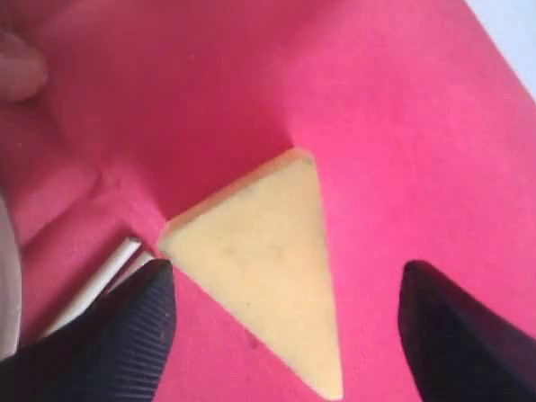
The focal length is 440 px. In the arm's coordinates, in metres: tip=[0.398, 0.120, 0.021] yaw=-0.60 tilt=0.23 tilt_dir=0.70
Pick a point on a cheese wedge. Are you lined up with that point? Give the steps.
Cheese wedge: pixel (271, 277)
Going straight down, the gripper lands at: (290, 285)
Error right in the image ≈ -0.005 m
Error up in the image ≈ 0.002 m
Image right, in the arm's axes = (cos(yaw), sin(yaw)) = (cos(-0.60), sin(-0.60)) = (0.825, -0.565)
Image up, in the arm's axes = (-sin(yaw), cos(yaw)) = (0.565, 0.825)
Move = error right × image right + error up × image up = -0.005 × (0.825, -0.565) + 0.002 × (0.565, 0.825) = (-0.003, 0.004) m
New position = tip + move = (0.398, 0.120) + (-0.003, 0.004) = (0.395, 0.124) m
Distance to move = √((-0.003)² + 0.004²) = 0.005 m
Lined up (within 0.02 m)? 0.005 < 0.02, so yes
